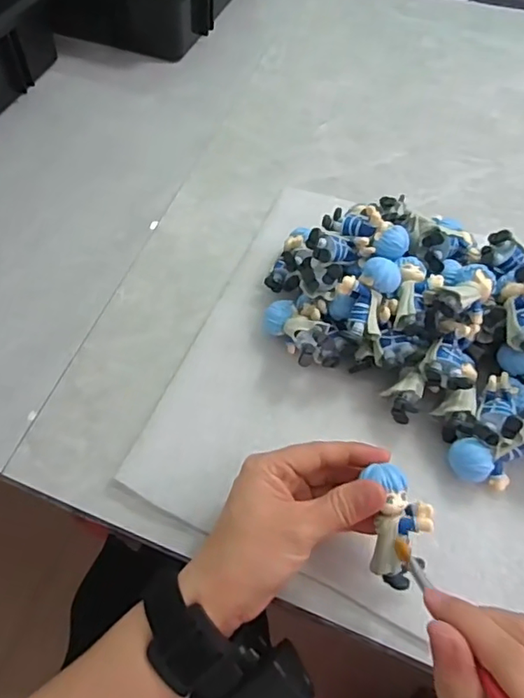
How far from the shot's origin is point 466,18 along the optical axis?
2.154ft

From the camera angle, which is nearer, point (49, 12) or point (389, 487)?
point (389, 487)

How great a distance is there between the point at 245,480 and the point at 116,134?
41.9 centimetres

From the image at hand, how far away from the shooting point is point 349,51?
616 mm

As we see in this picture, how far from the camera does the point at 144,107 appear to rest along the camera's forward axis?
57.1cm

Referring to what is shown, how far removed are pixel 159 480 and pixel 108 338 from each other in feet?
0.411

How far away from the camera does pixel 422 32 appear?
0.637 meters

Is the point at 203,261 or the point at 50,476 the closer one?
the point at 50,476

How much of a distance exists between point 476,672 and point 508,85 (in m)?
0.599

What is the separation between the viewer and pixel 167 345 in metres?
0.414

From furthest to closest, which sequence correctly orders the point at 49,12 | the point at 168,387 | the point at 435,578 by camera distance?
the point at 49,12 → the point at 168,387 → the point at 435,578

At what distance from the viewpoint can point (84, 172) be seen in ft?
1.693

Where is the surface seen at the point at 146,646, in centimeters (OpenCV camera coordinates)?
(-6.0, 15.1, 28.4)

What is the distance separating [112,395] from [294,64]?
0.462 meters

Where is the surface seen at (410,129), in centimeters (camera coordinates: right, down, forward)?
(15.8, -23.6, 55.0)

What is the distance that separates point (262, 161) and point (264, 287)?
16.5 centimetres

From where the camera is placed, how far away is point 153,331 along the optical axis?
42.1cm

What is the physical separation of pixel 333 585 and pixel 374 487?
0.264 ft

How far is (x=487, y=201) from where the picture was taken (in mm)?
503

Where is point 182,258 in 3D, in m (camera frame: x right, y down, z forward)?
(-0.072, -0.082, 0.457)

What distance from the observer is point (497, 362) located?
0.391m

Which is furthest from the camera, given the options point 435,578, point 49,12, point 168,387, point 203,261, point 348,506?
point 49,12
